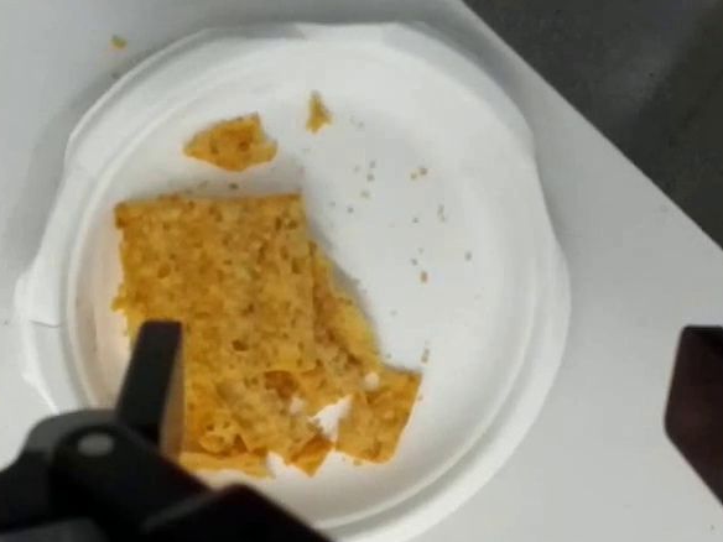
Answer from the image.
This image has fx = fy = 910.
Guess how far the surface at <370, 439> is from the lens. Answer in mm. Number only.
263
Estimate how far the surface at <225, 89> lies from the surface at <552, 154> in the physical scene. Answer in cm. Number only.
10.0
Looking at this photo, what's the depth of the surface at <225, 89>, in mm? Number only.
229
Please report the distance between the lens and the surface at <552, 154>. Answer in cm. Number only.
27.2
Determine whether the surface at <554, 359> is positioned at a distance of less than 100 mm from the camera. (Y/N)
N
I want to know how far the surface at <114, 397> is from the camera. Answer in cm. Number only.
23.1
